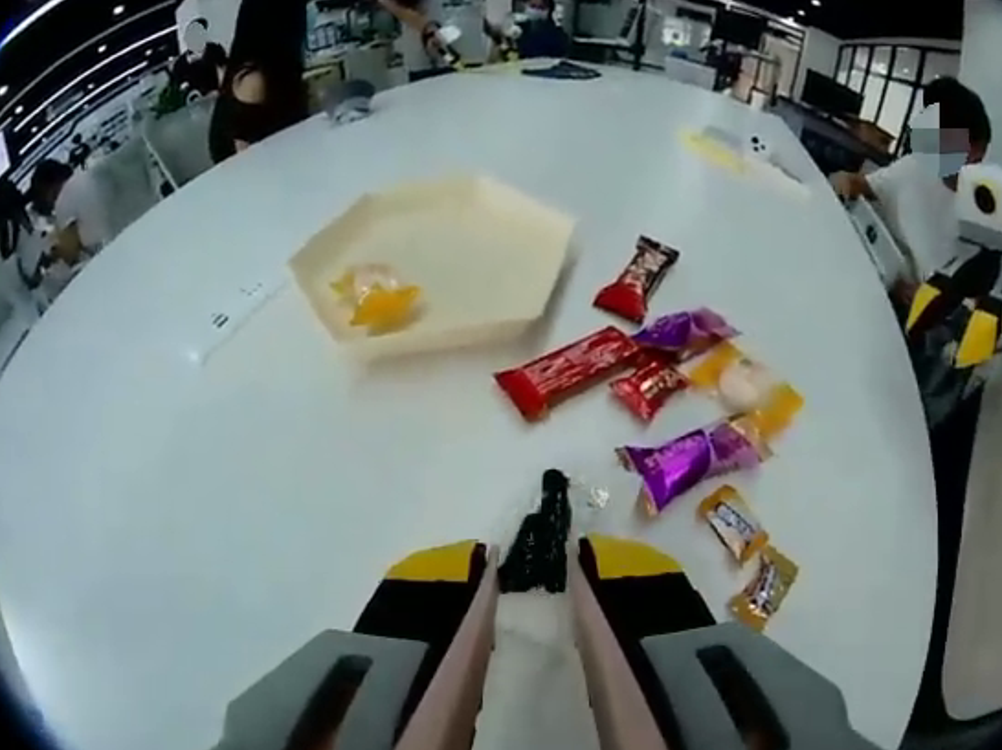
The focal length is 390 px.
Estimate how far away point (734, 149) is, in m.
0.378
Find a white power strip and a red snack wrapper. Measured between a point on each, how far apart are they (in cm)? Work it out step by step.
White power strip: at (232, 312), depth ≈ 21.5 cm
Red snack wrapper: at (567, 371), depth ≈ 17.9 cm
Difference in the image plane ≈ 22.7 cm
Depth difference = 21.5 - 17.9 = 3.6 cm
Straight-line distance = √(difference in the image plane² + depth difference²) = √(22.7² + 3.6²) = 23.0 cm
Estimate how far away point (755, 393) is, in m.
0.177
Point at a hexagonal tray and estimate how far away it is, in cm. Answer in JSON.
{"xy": [478, 242], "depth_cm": 24.9}
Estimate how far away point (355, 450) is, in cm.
16.3
